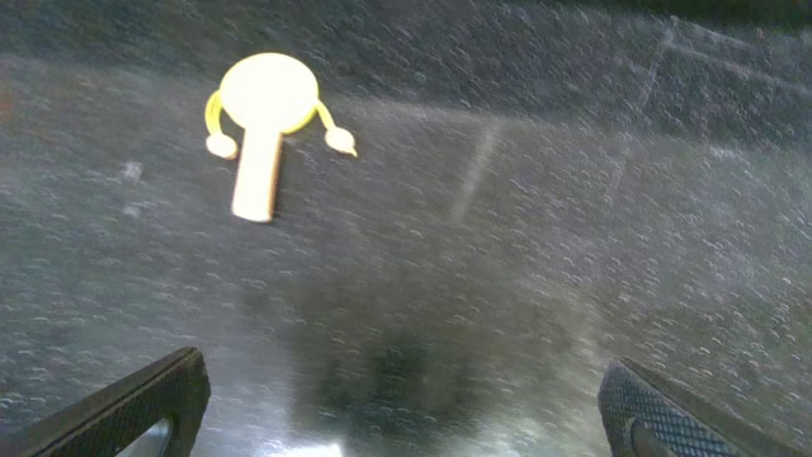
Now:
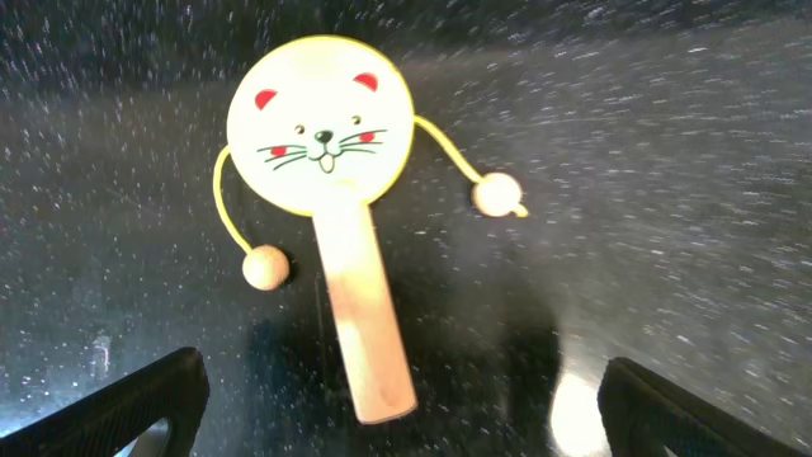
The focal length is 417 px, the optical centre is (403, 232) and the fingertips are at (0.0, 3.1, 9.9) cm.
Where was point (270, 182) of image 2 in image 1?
[237, 109]
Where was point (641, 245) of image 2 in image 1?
[411, 184]
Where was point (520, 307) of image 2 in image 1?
[337, 196]
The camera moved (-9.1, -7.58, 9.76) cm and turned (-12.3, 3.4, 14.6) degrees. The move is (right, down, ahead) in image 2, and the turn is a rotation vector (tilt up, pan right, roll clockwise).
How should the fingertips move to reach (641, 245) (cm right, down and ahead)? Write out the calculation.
In image 1: (411, 184)
Lens distortion: small
Without the rotation = (411, 184) rotated by (12.3, -3.4, -14.6) degrees = (361, 93)
Shift in x = 361 - 641 = -280 px
Pixels from centre = 361 - 403 = -42 px
Depth = (focal length * move right - pixels from centre * move ahead) / shift = (417 * (-9.1) - (-42) * 9.76) / (-280) = (-3794.7 - (-409.92)) / (-280) = -3384.78 / (-280) = 12.1 cm
Right of the camera = (x - centre x) * depth / focal length = (641 - 403) * 12.1 / 417 = 6.9 cm
Down from the camera = (y - centre y) * depth / focal length = (245 - 232) * 12.1 / 417 = 0.4 cm
Offset = (right, down, depth) - fingertips = (6.9, 0.4, 12.1) - (0.0, 3.1, 9.9) = (6.9, -2.7, 2.2) cm
Is that point where the fingertips would close? no
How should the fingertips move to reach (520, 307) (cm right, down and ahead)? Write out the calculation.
In image 1: (337, 196)
Lens distortion: small
Without the rotation = (337, 196) rotated by (12.3, -3.4, -14.6) degrees = (289, 125)
Shift in x = 289 - 520 = -231 px
Pixels from centre = 289 - 403 = -114 px
Depth = (focal length * move right - pixels from centre * move ahead) / shift = (417 * (-9.1) - (-114) * 9.76) / (-231) = (-3794.7 - (-1112.64)) / (-231) = -2682.06 / (-231) = 11.6 cm
Right of the camera = (x - centre x) * depth / focal length = (520 - 403) * 11.6 / 417 = 3.3 cm
Down from the camera = (y - centre y) * depth / focal length = (307 - 232) * 11.6 / 417 = 2.1 cm
Offset = (right, down, depth) - fingertips = (3.3, 2.1, 11.6) - (0.0, 3.1, 9.9) = (3.3, -1.0, 1.7) cm
Is that point where the fingertips would close? no
